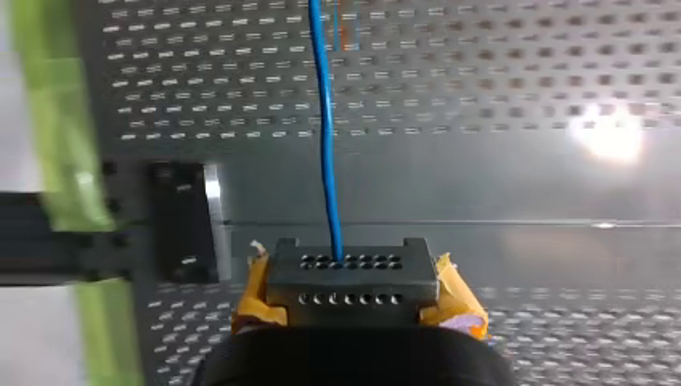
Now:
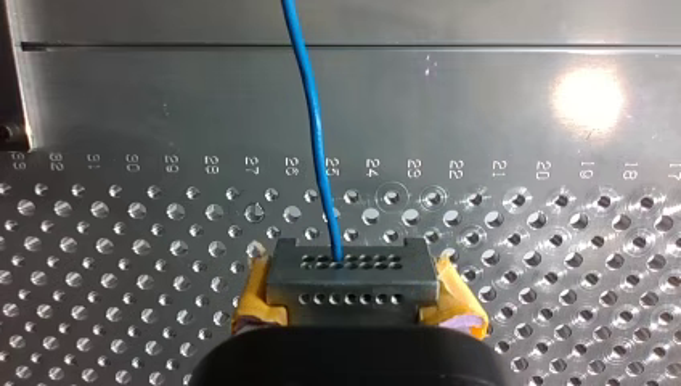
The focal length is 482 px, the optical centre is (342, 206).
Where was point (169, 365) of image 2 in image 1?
out of view
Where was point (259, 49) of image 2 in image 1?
[362, 223]
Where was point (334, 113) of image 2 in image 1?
hidden
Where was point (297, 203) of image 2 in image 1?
hidden
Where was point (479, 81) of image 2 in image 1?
[496, 240]
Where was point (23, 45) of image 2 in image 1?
[220, 222]
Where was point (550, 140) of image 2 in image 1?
[542, 274]
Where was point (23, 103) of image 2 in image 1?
[219, 256]
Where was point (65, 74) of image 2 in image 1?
[244, 238]
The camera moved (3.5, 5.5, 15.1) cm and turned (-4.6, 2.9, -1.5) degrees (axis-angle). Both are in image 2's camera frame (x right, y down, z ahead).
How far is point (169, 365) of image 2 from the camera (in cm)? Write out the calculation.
Match in image 1: out of view, so can't triangulate
Depth by eye ≈ 27.6 cm
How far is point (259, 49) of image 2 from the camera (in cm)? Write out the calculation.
Match in image 1: (362, 223)
Lens distortion: small
Without the rotation = (362, 223) rotated by (4.6, -2.9, 1.5) degrees = (338, 184)
Disparity in y = 184 - 49 = 135 px
Pixels from centre = 184 - 206 = -22 px
Depth = (focal length × move down - pixels from centre × move ahead) / disparity = (482 × 5.5 - (-22) × 15.1) / 135 = (2651 - (-332.2)) / 135 = 2983.2 / 135 = 22.1 cm
